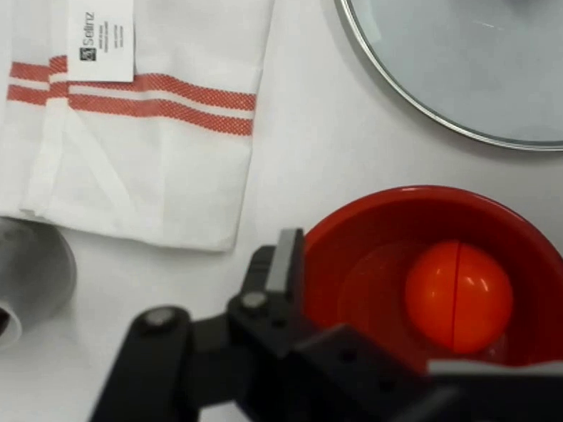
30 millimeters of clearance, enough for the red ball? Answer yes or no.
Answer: no
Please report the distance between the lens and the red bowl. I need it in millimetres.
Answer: About 301 millimeters.
